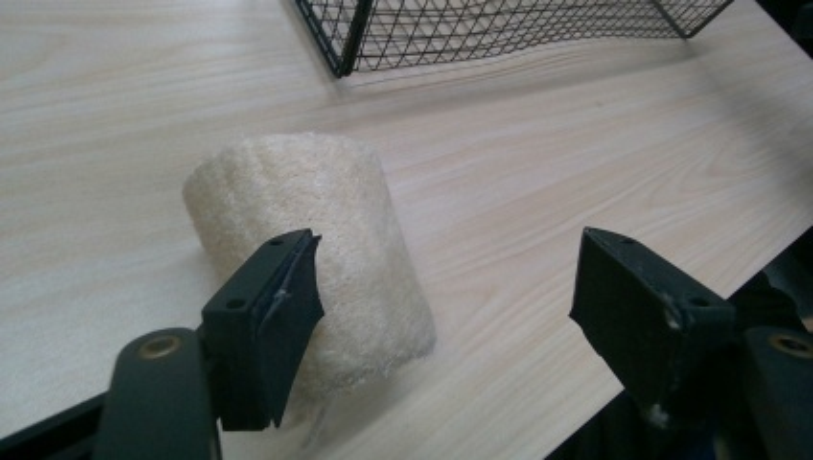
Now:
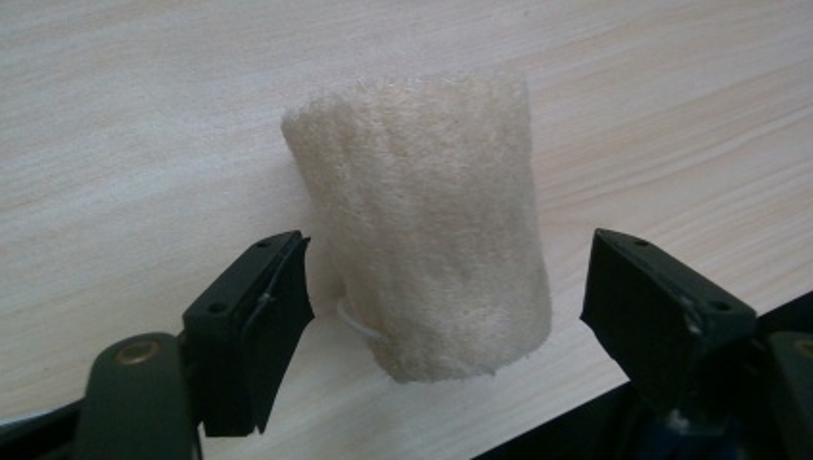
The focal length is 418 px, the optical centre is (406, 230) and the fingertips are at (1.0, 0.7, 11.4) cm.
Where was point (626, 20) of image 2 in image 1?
[463, 146]
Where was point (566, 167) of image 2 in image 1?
[443, 247]
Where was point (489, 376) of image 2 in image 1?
out of view
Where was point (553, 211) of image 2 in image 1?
[442, 283]
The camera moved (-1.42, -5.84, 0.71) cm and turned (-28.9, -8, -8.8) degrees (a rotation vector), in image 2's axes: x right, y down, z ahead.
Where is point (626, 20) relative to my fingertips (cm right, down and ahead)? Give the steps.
In image 1: (463, 146)
Lens distortion: small
Without the rotation = (463, 146) rotated by (28.9, 8, 8.8) degrees = (587, -112)
Parallax in y = -112 − 20 = -132 px
Pixels from centre = -112 − 230 = -342 px
Depth = (focal length × move down − pixels from centre × move ahead) / parallax = (418 × (-5.84) − (-342) × 0.71) / (-132) = (-2441.12 − (-242.82)) / (-132) = -2198.3 / (-132) = 16.7 cm
Right of the camera ≈ 8.9 cm
Down from the camera ≈ -8.5 cm
From the fingertips = (right, down, depth) − fingertips = (8.9, -8.5, 16.7) − (1.0, 0.7, 11.4) = (7.9, -9.2, 5.3) cm
Is that point where the fingertips would close? no
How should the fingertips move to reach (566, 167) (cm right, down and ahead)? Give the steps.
In image 1: (443, 247)
Lens distortion: small
Without the rotation = (443, 247) rotated by (28.9, 8, 8.8) degrees = (526, 31)
Parallax in y = 31 − 167 = -136 px
Pixels from centre = 31 − 230 = -199 px
Depth = (focal length × move down − pixels from centre × move ahead) / parallax = (418 × (-5.84) − (-199) × 0.71) / (-136) = (-2441.12 − (-141.29)) / (-136) = -2299.83 / (-136) = 16.9 cm
Right of the camera = (x − centre x) × depth / focal length = (566 − 406) × 16.9 / 418 = 6.5 cm
Down from the camera = (y − centre y) × depth / focal length = (167 − 230) × 16.9 / 418 = -2.5 cm
From the fingertips = (right, down, depth) − fingertips = (6.5, -2.5, 16.9) − (1.0, 0.7, 11.4) = (5.5, -3.2, 5.5) cm
Is that point where the fingertips would close? no
